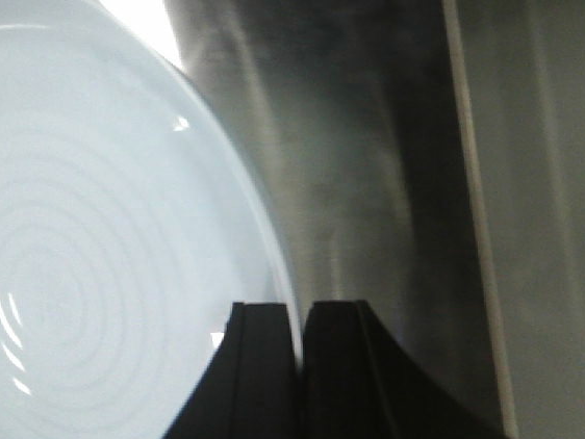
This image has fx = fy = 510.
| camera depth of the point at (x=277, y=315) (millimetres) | 109 |
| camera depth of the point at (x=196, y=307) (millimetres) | 162 |
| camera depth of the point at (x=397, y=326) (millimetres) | 214 |
